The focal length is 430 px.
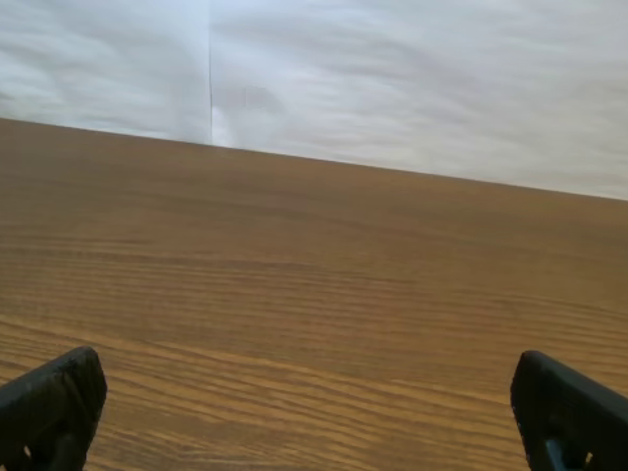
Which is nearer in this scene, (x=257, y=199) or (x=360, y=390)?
(x=360, y=390)

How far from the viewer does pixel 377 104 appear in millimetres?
580

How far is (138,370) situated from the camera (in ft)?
0.963

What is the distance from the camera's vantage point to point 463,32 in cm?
52.0

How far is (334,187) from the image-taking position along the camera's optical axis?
56.1cm

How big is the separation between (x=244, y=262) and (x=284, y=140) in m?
0.273

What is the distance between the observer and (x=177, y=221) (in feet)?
1.509

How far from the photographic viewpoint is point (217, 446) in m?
0.254

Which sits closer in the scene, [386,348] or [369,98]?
[386,348]

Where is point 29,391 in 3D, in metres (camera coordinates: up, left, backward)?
(-0.029, 0.052, -0.076)

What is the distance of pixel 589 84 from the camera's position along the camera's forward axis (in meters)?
0.533

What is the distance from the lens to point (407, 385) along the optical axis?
307mm

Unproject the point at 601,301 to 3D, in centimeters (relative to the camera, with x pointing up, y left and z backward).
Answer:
(-6.3, -27.4, -41.1)

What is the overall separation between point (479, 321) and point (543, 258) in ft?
0.485

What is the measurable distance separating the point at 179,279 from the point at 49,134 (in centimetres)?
41.2

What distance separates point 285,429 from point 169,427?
72 mm

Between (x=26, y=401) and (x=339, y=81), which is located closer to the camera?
(x=26, y=401)
